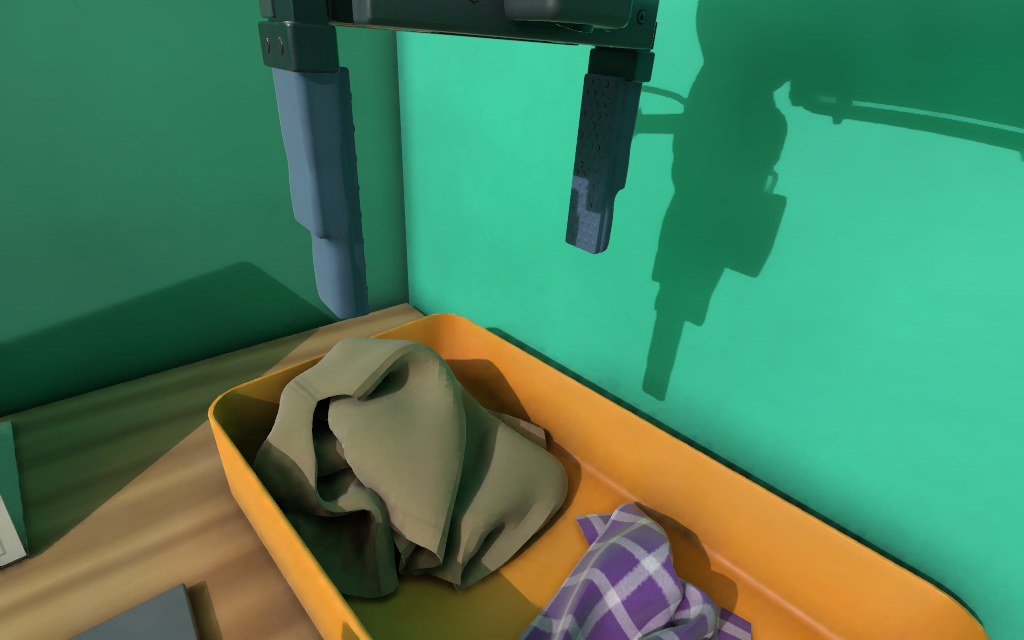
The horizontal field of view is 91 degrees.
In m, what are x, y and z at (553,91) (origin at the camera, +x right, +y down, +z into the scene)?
(0.036, -0.196, 0.430)

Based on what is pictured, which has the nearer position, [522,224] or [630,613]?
[630,613]

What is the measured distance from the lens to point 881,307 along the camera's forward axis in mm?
287

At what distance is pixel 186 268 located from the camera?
1.790ft

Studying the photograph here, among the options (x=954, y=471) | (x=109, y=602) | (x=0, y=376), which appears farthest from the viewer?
(x=0, y=376)

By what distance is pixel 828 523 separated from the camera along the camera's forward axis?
346 mm

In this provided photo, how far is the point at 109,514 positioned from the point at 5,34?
0.388m

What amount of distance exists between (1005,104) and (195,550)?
0.551 m

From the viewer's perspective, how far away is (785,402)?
346 mm

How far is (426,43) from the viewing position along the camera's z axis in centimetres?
54.9

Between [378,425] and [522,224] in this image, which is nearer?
[378,425]

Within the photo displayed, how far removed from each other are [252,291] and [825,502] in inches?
23.93

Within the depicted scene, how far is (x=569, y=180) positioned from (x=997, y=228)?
284mm

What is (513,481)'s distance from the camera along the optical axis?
391 millimetres

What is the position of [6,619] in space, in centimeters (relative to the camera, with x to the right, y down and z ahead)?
(-32.4, 19.2, 32.1)

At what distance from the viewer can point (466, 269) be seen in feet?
2.006

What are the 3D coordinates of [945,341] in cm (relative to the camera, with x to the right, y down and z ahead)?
(23.3, 1.2, 26.9)

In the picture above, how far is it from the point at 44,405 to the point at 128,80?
0.328m

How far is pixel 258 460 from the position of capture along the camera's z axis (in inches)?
14.87

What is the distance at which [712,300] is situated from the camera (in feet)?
1.207

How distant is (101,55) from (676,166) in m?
0.497

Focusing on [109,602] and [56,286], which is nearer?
[109,602]

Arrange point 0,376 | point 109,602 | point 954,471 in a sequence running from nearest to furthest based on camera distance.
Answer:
1. point 954,471
2. point 109,602
3. point 0,376
